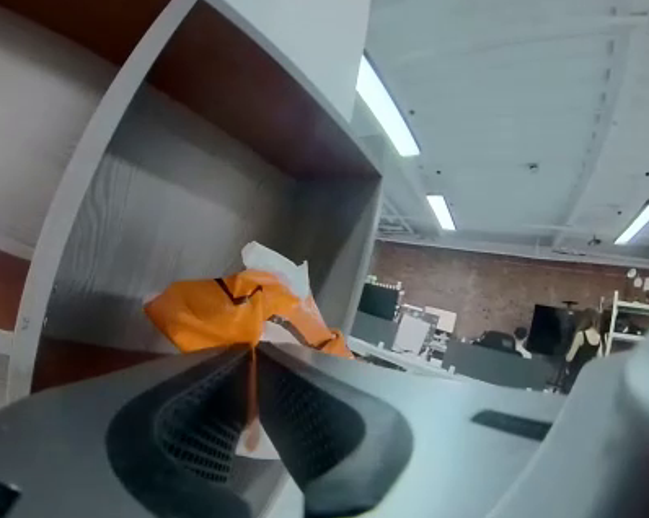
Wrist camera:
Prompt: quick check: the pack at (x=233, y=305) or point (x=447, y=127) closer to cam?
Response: the pack at (x=233, y=305)

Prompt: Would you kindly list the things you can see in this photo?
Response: I can see a gripper, a crumpled bag or wrapper, a shelving unit, ceiling lights, a brick wall, desks, screens and a person in the background.

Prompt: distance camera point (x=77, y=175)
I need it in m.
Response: I'd say 0.06 metres.

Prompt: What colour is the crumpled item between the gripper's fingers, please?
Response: Mostly orange, with some white.

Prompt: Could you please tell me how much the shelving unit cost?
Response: I'm sorry, but the photo can't tell me what the shelving unit cost.

